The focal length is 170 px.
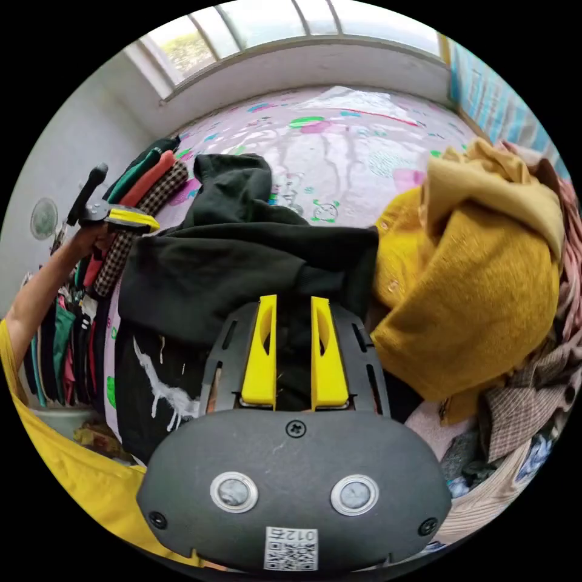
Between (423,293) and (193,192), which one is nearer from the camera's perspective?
(423,293)

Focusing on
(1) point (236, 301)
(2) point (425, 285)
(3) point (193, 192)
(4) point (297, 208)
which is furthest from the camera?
(3) point (193, 192)

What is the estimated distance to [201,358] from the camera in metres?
0.274

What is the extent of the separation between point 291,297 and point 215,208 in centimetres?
24.3

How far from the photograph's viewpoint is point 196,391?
0.263 metres

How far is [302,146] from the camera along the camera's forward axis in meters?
0.395

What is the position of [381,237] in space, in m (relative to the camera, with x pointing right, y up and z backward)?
(0.158, 0.101, -0.257)

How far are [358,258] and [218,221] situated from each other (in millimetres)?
256

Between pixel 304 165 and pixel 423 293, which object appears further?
pixel 304 165

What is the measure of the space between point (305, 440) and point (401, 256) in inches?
10.15

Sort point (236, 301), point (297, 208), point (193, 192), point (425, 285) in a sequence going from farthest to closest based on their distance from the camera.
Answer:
point (193, 192) > point (297, 208) > point (236, 301) > point (425, 285)

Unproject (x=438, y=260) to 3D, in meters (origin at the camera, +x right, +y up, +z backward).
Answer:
(0.130, 0.031, -0.111)

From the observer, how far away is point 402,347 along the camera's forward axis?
0.556ft

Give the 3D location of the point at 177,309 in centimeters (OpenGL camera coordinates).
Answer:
(-21.0, -2.5, -27.1)

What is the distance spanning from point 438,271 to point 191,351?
385 mm

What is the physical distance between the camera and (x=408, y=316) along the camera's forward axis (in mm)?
151

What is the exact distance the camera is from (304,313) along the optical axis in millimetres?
218

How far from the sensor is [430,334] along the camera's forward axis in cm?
13.5

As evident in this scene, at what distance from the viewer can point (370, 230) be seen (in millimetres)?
191

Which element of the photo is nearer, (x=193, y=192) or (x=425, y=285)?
(x=425, y=285)

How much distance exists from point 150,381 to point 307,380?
38.2 cm

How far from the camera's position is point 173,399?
271 mm
